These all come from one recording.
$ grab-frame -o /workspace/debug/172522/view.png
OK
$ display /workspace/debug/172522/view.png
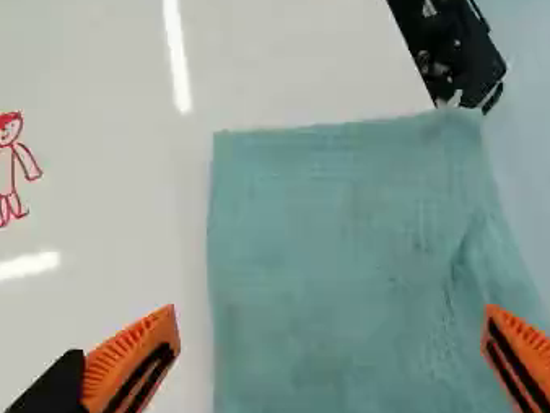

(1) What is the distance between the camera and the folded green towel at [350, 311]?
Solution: About 0.217 m from the camera.
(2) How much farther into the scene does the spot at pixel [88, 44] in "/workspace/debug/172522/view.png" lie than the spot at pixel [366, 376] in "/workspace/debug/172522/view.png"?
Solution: 0.143 m farther.
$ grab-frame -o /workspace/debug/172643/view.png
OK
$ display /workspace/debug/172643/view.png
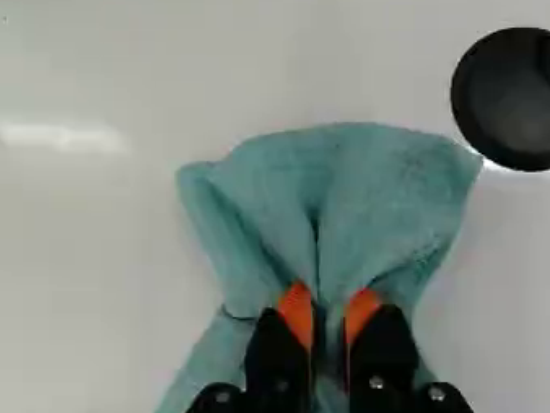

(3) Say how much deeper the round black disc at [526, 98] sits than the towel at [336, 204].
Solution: 0.039 m more distance.
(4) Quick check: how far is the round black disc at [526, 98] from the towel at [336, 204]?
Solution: The distance is about 0.141 m.
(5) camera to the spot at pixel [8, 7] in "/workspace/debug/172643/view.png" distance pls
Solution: Depth: 0.273 m.
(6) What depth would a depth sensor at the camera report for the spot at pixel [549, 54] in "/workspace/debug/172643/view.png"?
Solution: It's 0.218 m away.
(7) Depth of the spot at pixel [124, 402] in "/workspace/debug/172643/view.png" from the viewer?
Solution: Close to 0.215 m.
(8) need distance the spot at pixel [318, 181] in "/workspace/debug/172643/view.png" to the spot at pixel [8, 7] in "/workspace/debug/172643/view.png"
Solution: I'd say 0.238 m.
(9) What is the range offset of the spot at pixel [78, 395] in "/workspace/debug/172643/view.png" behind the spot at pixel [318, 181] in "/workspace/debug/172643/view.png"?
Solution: It's 0.037 m farther away.
